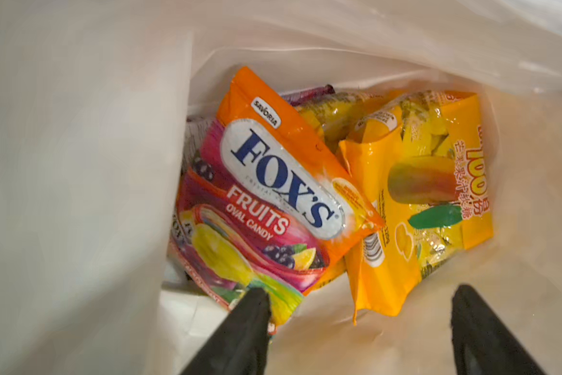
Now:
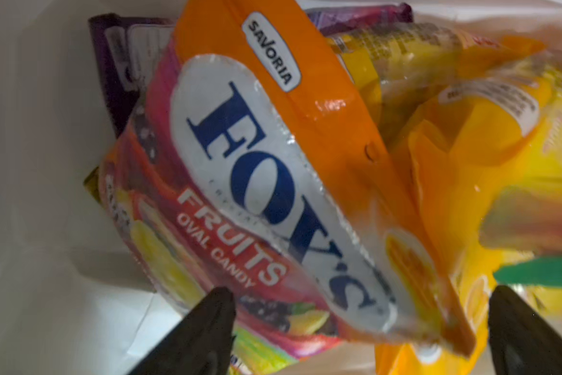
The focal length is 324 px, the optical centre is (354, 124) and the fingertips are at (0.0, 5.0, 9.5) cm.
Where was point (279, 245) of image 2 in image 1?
[283, 201]
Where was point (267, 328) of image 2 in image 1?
[281, 268]
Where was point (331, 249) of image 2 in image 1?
[309, 191]
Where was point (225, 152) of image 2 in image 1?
[252, 160]
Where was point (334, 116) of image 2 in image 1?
[298, 134]
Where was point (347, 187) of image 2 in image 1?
[311, 163]
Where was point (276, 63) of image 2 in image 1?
[269, 117]
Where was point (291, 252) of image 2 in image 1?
[289, 202]
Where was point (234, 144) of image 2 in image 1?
[256, 155]
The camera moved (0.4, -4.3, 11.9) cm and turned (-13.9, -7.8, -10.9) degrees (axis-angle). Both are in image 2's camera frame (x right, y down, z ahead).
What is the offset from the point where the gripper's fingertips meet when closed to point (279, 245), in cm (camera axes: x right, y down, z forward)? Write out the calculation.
Same point in image 1: (283, 201)
Lens distortion: small
With the camera's turn undone = (283, 201) rotated by (13.9, 7.8, 10.9) degrees = (324, 111)
Disparity in y = 111 − 245 = -134 px
Pixels from centre = 111 − 124 = -13 px
Depth = (focal length × move down − pixels from centre × move ahead) ÷ disparity = (324 × (-4.3) − (-13) × 11.9) ÷ (-134) = (-1393.2 − (-154.7)) ÷ (-134) = -1238.5 ÷ (-134) = 9.2 cm
Right of the camera ≈ -2.1 cm
Down from the camera ≈ 3.2 cm
Offset = (right, down, depth) − fingertips = (-2.1, 3.2, 9.2) − (0.0, 5.0, 9.5) = (-2.1, -1.8, -0.3) cm
Between the fingers? maybe
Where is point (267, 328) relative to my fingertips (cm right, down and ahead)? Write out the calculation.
Same point in image 1: (281, 268)
Lens distortion: small
With the camera's turn undone = (281, 268) rotated by (13.9, 7.8, 10.9) degrees = (313, 169)
Disparity in y = 169 − 328 = -159 px
Pixels from centre = 169 − 124 = 45 px
Depth = (focal length × move down − pixels from centre × move ahead) ÷ disparity = (324 × (-4.3) − 45 × 11.9) ÷ (-159) = (-1393.2 − 535.5) ÷ (-159) = -1928.7 ÷ (-159) = 12.1 cm
Right of the camera ≈ -3.3 cm
Down from the camera ≈ 7.2 cm
Offset = (right, down, depth) − fingertips = (-3.3, 7.2, 12.1) − (0.0, 5.0, 9.5) = (-3.3, 2.2, 2.6) cm
Between the fingers? no
